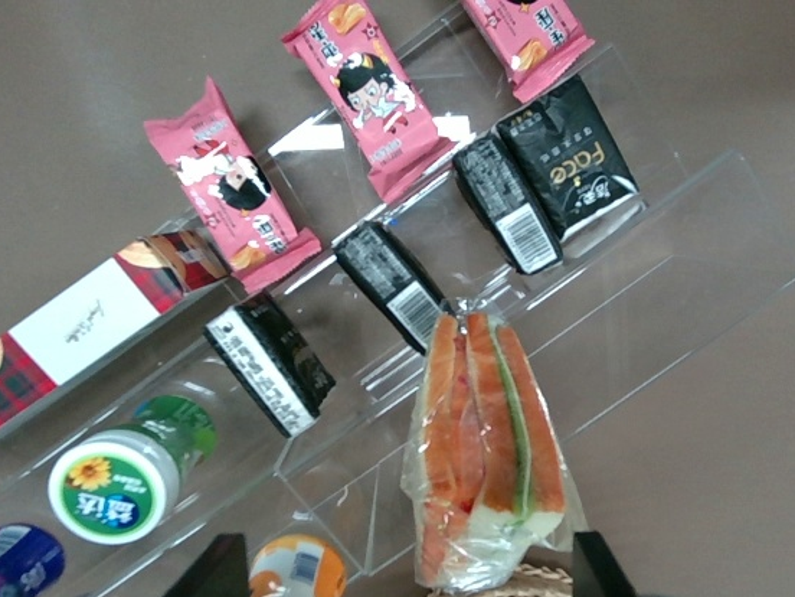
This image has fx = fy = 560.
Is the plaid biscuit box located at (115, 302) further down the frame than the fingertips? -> No.
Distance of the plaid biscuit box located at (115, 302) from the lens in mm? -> 305 millimeters.
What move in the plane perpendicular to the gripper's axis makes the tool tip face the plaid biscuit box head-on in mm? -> Left 176 millimeters / up 58 millimeters.
